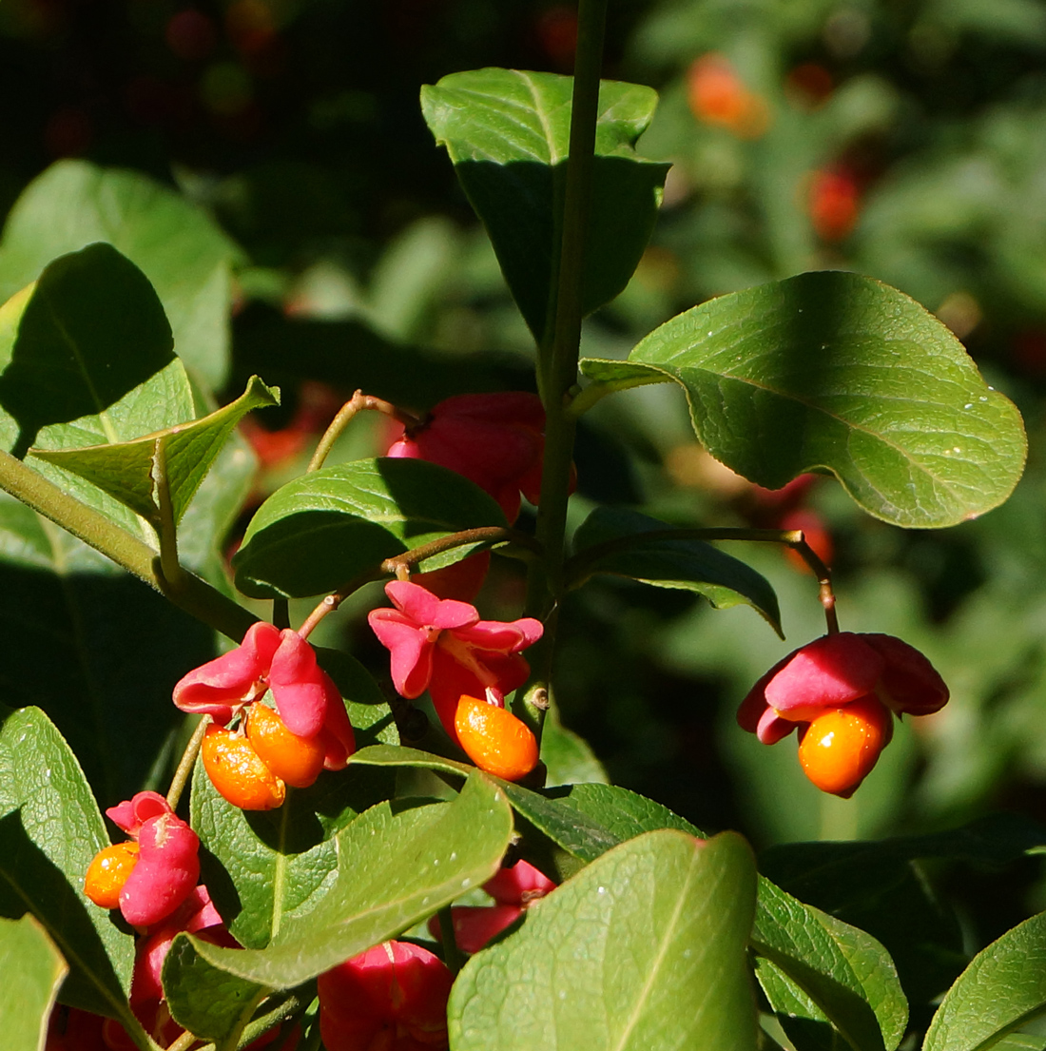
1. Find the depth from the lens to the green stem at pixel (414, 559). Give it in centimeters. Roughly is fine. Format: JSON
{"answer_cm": 15}
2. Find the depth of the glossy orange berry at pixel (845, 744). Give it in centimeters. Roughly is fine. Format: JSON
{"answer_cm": 16}
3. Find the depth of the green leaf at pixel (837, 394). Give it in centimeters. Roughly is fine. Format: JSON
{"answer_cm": 15}
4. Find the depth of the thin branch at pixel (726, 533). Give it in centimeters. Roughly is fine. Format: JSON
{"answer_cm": 16}
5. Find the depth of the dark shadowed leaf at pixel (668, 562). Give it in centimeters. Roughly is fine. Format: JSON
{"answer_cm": 17}
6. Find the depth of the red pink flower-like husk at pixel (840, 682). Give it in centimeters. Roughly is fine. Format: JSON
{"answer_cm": 16}
